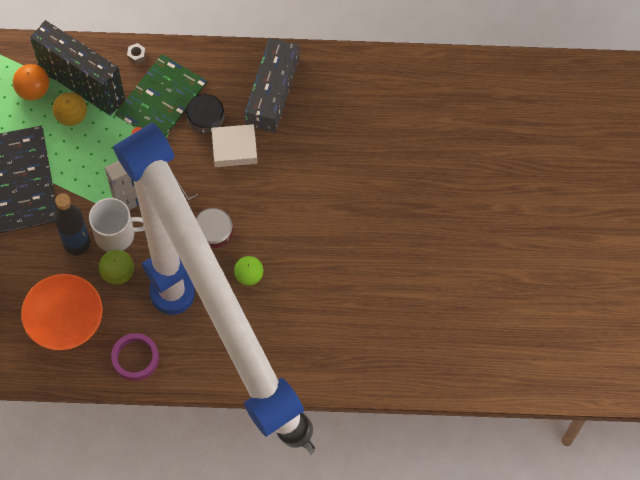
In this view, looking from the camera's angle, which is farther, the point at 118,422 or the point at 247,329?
the point at 118,422

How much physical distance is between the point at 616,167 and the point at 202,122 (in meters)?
0.935

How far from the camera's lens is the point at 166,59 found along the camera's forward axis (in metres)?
3.628

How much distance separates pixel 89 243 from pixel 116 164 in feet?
0.702

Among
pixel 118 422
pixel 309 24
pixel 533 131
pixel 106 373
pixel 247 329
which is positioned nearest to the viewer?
pixel 247 329

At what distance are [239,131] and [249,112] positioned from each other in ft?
0.170

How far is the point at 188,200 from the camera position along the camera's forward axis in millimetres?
3502

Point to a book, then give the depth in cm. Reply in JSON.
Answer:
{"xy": [161, 95], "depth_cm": 359.2}

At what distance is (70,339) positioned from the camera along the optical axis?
3369mm

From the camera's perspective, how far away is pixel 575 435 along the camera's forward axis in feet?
12.638

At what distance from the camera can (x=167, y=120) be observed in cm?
356.9

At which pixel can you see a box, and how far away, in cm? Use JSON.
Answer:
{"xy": [234, 145], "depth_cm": 352.4}

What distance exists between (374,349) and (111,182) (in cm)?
66.3

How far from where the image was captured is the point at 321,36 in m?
4.377

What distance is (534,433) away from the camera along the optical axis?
3954 millimetres

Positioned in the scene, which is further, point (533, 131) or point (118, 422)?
point (118, 422)

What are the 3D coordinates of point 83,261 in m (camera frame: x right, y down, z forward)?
(-0.515, 0.047, 3.447)

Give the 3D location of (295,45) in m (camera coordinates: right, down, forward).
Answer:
(-0.055, -0.441, 3.582)

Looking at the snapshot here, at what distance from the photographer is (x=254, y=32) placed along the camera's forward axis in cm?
437.9
